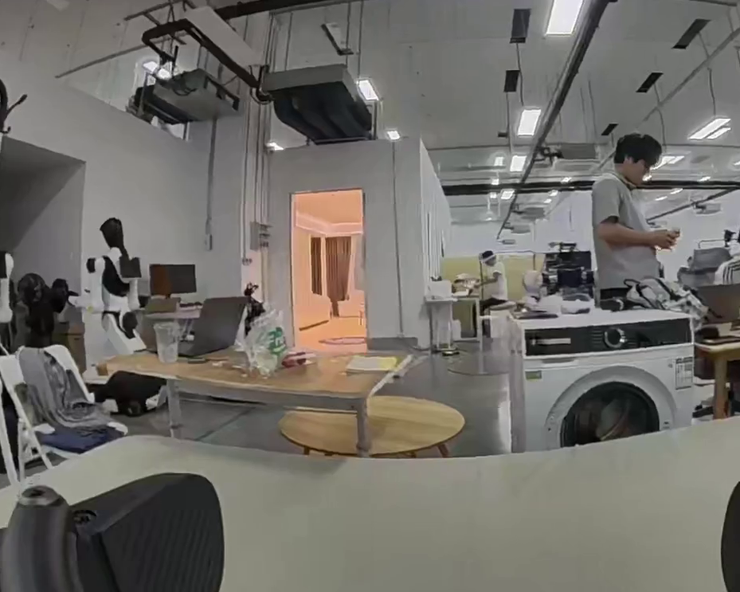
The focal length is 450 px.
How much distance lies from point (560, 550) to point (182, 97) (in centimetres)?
601.9

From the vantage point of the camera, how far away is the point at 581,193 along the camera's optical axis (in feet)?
25.18

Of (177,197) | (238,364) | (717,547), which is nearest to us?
(717,547)

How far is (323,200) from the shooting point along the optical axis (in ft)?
21.91

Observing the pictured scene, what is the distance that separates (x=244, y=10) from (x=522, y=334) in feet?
13.51

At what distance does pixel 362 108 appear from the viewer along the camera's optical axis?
576.4cm

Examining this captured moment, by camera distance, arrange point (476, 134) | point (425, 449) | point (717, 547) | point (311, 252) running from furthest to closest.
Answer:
point (476, 134) → point (311, 252) → point (425, 449) → point (717, 547)

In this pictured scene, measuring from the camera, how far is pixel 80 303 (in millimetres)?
3277

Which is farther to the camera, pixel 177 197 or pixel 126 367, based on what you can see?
pixel 177 197

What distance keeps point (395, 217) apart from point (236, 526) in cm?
585.0

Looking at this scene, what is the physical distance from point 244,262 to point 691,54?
27.315 ft

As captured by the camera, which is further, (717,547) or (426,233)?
(426,233)

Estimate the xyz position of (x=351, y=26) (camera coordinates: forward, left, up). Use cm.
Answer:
(651.8, 46.4, 430.2)

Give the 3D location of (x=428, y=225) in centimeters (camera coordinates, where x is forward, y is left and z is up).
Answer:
(660.7, -84.7, 103.5)

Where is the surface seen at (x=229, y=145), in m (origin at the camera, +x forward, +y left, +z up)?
(6.063, 2.043, 2.056)

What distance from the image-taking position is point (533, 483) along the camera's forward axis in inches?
33.85

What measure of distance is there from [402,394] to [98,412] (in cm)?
275.1

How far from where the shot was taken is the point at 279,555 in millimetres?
654

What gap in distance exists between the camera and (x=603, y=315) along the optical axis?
1432 mm

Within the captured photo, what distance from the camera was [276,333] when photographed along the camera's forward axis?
1327 millimetres

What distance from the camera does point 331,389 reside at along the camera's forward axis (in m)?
1.21

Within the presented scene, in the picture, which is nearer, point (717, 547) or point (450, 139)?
point (717, 547)

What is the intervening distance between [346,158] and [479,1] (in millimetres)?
3162
